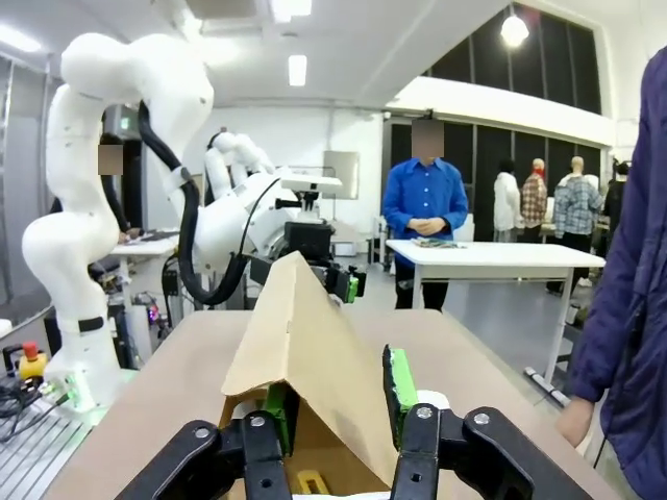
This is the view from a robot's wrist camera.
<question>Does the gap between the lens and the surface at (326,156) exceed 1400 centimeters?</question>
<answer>no</answer>
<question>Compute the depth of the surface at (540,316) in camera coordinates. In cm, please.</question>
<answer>roughly 344.4 centimeters</answer>
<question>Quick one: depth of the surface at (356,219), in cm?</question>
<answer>roughly 593.7 centimeters</answer>
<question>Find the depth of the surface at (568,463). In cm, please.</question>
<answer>roughly 33.5 centimeters</answer>
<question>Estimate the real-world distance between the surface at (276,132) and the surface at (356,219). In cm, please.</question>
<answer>roughly 186.6 centimeters</answer>
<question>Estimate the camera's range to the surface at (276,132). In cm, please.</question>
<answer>roughly 567.8 centimeters</answer>
